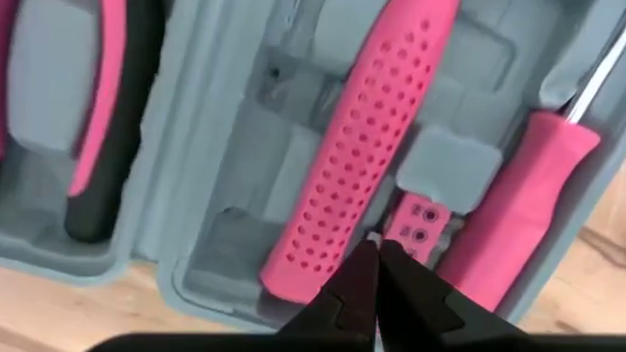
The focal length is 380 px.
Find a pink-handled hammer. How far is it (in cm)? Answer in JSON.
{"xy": [359, 153], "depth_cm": 10.9}
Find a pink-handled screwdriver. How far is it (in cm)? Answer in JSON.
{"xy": [523, 199], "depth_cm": 11.9}
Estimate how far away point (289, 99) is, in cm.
11.3
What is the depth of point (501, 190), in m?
0.122
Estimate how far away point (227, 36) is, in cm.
9.5
